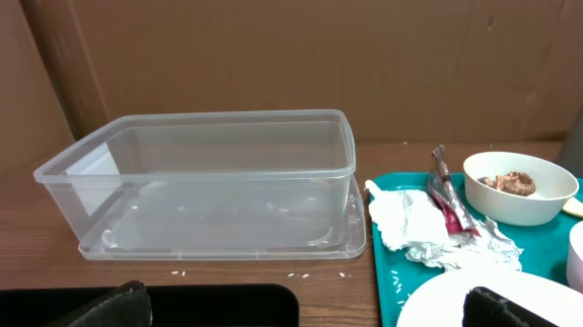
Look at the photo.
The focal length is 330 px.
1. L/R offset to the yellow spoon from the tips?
12in to the right to line up with the yellow spoon.
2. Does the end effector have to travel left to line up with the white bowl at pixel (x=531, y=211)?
no
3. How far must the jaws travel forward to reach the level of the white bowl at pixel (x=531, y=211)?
About 9in along the axis.
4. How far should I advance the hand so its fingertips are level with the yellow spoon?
10in in the pointing direction.
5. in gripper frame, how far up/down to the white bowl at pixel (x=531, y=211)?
The up/down move of the end effector in its own frame that lines it up with the white bowl at pixel (x=531, y=211) is 4in down.
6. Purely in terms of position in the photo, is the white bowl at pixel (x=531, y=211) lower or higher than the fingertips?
The white bowl at pixel (x=531, y=211) is higher in the photo.
